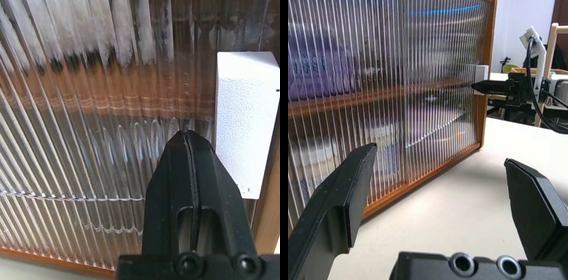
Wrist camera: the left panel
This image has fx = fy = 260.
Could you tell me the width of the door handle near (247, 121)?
Looks like 19mm.
